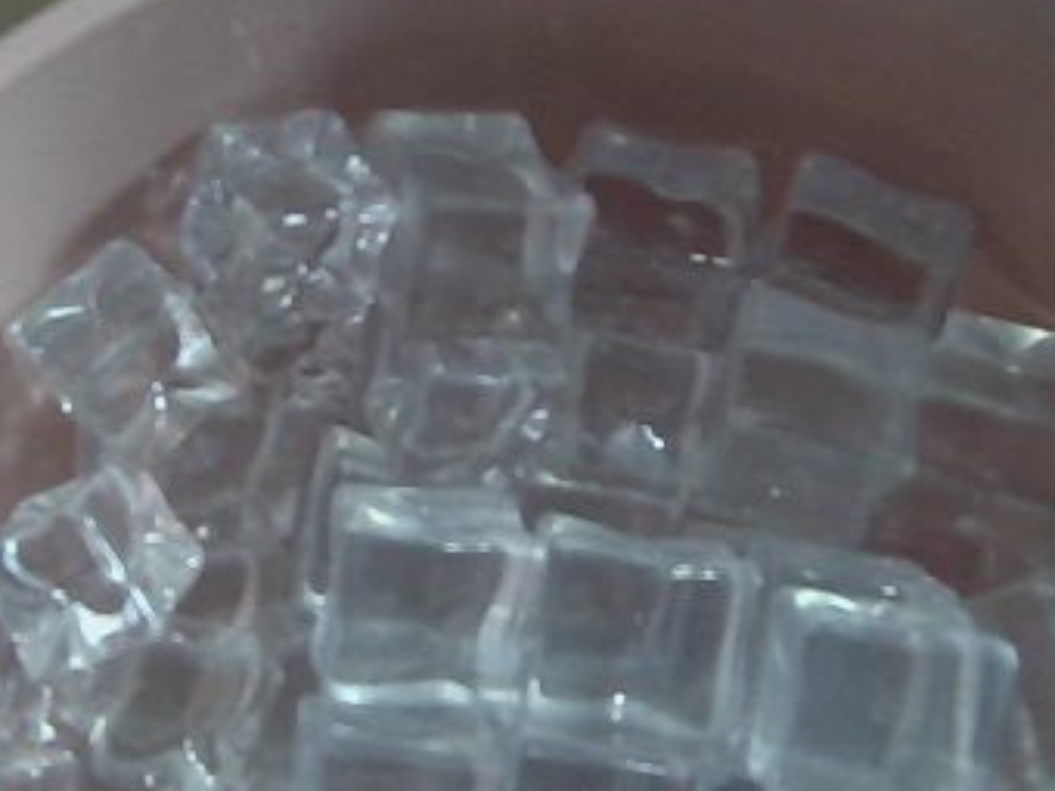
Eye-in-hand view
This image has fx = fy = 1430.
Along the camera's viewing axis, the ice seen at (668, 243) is 17.7cm out.
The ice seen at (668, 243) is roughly 1.9cm across.
